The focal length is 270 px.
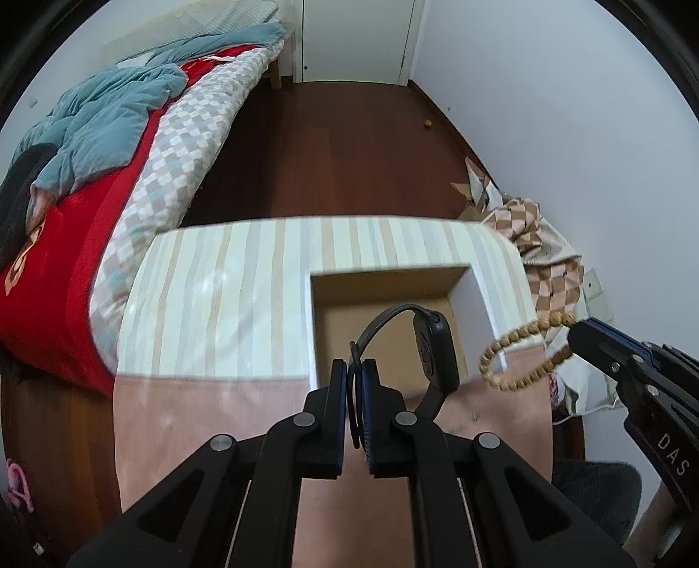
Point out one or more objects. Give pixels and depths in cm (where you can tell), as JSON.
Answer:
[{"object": "striped cloth-covered table", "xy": [219, 297], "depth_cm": 30.4}, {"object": "dark rubber strap", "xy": [430, 350]}]

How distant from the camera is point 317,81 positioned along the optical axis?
64.56 inches

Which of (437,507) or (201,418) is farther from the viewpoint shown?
(201,418)

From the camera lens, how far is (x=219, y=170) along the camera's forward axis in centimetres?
105.0

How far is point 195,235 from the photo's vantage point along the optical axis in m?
0.343

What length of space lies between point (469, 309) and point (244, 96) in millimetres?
989

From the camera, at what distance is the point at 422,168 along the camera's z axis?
3.812ft

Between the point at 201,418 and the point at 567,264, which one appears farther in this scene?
the point at 567,264

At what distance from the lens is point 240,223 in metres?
0.358

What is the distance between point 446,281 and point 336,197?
0.821 metres

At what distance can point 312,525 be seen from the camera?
20.0 cm

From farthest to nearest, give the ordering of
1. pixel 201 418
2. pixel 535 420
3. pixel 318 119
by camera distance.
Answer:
pixel 318 119 → pixel 535 420 → pixel 201 418

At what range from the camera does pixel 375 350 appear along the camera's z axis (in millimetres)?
292

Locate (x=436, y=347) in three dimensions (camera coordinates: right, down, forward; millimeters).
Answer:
(37, 22, 111)

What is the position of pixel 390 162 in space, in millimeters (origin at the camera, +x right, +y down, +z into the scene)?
(187, -635, 1154)

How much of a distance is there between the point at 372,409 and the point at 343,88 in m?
2.210

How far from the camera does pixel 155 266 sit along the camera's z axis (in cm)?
31.4

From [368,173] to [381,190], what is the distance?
0.121 meters
